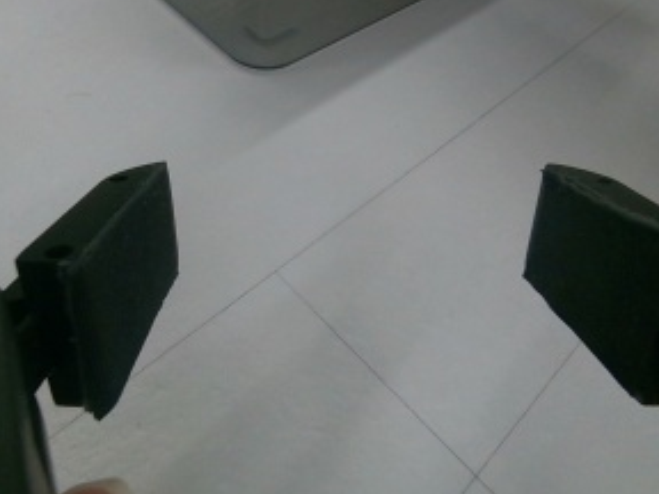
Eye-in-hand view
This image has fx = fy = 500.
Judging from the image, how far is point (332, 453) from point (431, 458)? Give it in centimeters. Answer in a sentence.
The segment joining point (332, 453) and point (431, 458) has a length of 3 cm.
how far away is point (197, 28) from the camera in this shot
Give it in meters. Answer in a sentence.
The camera is separated from point (197, 28) by 0.25 m.
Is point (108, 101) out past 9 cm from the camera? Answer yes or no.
yes
